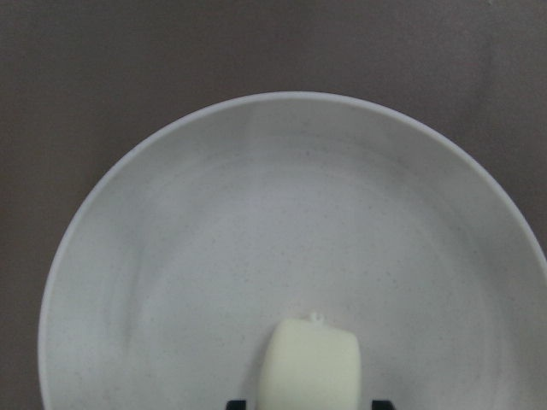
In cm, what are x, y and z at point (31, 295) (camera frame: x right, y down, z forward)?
(-11.8, 4.5, 19.1)

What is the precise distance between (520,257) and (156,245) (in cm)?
14.3

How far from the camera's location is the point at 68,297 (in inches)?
6.09

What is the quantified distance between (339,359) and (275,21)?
0.480ft

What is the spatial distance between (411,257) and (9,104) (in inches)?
8.00

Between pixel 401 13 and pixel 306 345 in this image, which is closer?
pixel 306 345

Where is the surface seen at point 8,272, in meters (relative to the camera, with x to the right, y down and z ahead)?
(-0.130, 0.033, 0.193)

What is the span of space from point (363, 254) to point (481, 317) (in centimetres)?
5.1

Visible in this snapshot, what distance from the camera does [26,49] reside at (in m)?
0.20

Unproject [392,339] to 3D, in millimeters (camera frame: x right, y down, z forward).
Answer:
(49, 56, 163)

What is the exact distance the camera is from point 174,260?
0.17m

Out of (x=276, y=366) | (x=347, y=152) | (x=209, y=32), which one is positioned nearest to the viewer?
(x=276, y=366)

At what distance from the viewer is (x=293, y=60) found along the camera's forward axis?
0.18 meters

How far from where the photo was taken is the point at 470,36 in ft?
0.56

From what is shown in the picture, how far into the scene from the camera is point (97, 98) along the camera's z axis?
0.622 ft

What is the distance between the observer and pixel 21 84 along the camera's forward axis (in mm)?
194

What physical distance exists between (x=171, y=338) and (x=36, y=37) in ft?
0.53

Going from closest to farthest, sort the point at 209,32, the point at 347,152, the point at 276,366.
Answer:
the point at 276,366, the point at 347,152, the point at 209,32

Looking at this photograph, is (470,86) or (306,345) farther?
(470,86)

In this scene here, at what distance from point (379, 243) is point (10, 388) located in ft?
0.62

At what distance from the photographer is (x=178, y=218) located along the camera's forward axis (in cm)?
17.0

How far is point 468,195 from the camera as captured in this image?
0.15m
